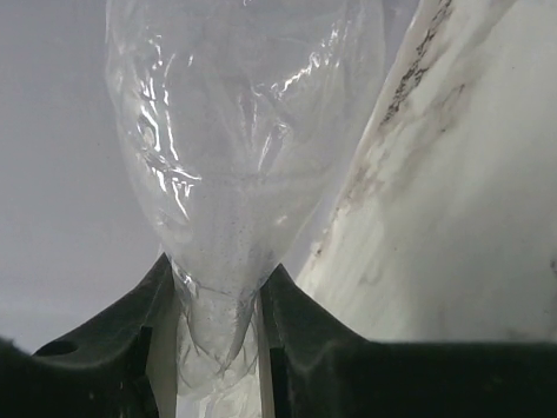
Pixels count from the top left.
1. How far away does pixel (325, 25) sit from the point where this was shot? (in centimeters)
Somewhere near 14.4 centimeters.
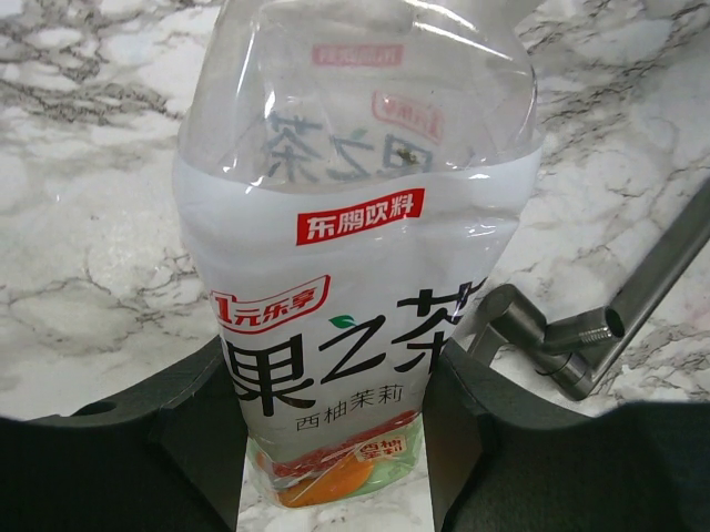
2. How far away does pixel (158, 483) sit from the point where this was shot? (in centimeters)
Somewhere near 6.9 centimeters.
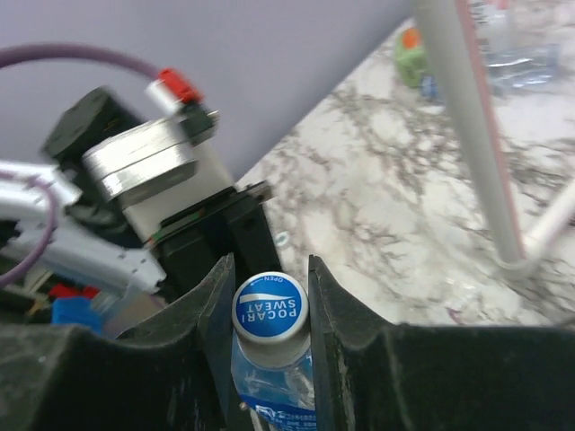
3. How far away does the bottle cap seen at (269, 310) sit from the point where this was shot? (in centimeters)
Somewhere near 11.7 centimeters.
